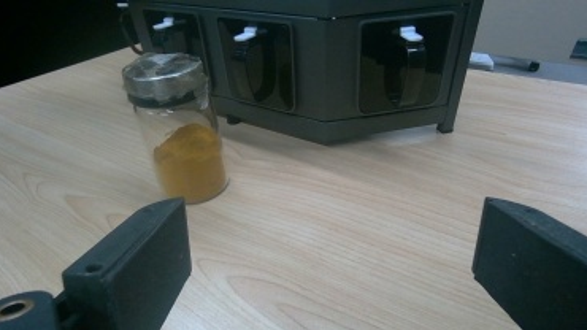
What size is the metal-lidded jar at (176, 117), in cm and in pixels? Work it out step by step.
True size ≈ 11.7 cm
Opposite edges: (156, 55), (205, 201)
Size in pixels = √((205 - 156)² + (201 - 55)²) = 154 px
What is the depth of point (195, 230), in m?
0.264
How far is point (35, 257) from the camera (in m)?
0.248
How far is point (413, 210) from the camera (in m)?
0.272
